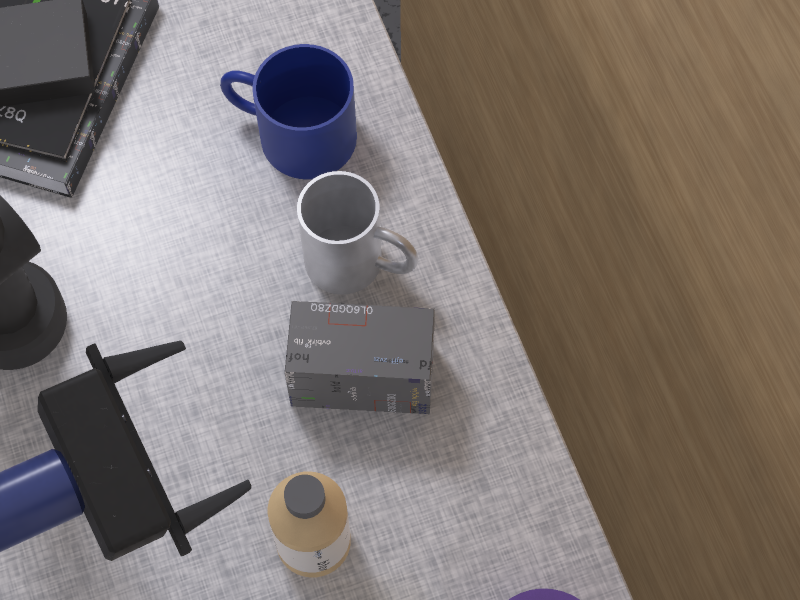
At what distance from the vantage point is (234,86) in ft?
4.967

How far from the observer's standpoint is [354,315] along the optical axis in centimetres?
133.6

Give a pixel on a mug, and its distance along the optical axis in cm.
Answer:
(301, 101), 150.2 cm

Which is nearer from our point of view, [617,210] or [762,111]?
[762,111]

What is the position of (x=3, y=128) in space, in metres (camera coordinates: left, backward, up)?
(0.345, -1.454, 0.149)

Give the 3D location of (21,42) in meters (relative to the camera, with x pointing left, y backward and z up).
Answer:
(0.330, -1.458, 0.224)

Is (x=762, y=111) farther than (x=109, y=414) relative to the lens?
Yes

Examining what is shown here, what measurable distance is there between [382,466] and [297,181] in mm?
275

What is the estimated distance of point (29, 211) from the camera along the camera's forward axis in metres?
1.463

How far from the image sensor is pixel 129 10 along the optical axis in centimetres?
151.6

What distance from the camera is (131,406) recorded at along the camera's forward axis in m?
1.386

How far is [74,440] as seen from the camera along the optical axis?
3.060ft

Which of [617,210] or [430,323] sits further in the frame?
[617,210]

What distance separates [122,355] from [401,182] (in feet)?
1.794

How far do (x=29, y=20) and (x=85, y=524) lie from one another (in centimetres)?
44.9

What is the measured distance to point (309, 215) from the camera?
4.591 ft

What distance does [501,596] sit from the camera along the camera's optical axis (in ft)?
4.319

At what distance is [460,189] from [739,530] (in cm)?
81.1
